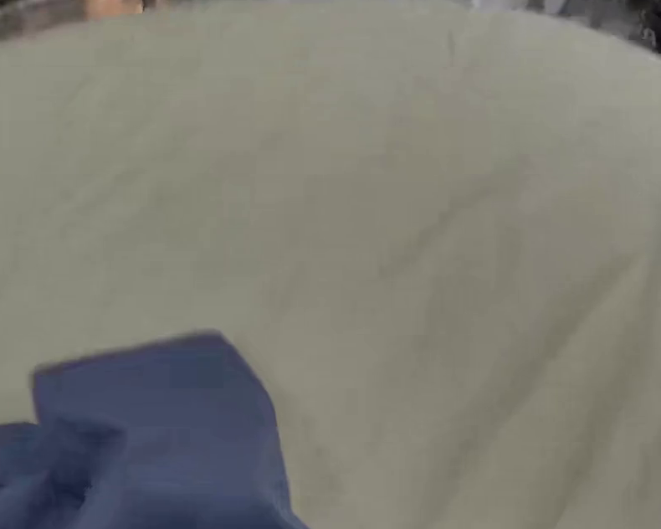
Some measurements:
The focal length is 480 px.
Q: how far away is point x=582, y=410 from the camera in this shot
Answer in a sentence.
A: Point x=582, y=410 appears at a camera distance of 17.1 cm.
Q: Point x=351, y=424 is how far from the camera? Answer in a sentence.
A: From the viewpoint of this photo, point x=351, y=424 is 16.5 cm away.
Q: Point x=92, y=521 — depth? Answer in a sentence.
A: The depth at point x=92, y=521 is 15.0 cm.
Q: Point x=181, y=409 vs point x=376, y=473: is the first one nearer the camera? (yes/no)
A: no
